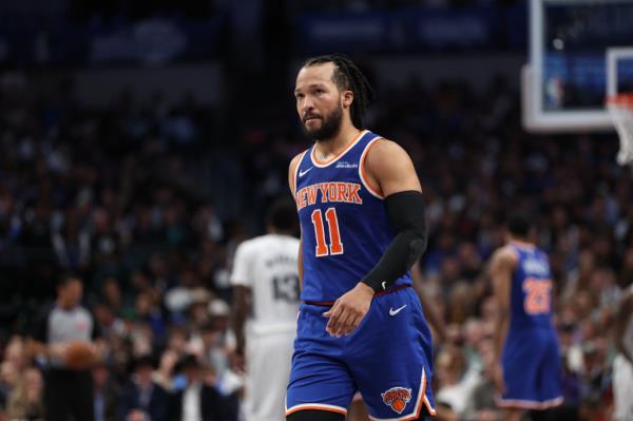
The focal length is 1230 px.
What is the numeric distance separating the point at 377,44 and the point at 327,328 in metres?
19.0

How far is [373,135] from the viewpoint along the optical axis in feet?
19.1

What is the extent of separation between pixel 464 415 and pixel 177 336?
12.2 feet

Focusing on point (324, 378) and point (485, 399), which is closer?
point (324, 378)

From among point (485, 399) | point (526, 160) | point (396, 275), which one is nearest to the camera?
point (396, 275)

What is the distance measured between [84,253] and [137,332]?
3.27 m

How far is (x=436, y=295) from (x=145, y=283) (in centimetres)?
425

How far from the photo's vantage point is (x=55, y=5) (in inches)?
1044

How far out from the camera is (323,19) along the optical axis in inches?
940

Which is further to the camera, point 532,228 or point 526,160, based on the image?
point 526,160

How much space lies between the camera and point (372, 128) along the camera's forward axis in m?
23.4

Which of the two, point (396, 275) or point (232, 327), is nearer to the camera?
point (396, 275)

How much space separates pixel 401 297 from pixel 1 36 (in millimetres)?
20036

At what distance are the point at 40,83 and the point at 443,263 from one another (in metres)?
11.9

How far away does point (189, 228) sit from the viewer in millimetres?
20062

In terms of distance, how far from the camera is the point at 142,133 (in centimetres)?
2352

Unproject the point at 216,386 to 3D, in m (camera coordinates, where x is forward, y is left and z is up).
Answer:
(13.20, 1.07, -1.90)

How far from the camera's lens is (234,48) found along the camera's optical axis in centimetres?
2517

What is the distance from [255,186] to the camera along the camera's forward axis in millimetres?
23031

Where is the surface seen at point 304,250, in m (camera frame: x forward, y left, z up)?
(5.91, 0.06, -0.19)

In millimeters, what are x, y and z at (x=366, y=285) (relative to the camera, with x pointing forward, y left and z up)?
(5266, -215, -322)

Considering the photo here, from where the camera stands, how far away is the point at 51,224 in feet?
61.3

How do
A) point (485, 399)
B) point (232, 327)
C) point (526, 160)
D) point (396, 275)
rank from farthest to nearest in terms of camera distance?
point (526, 160) → point (485, 399) → point (232, 327) → point (396, 275)
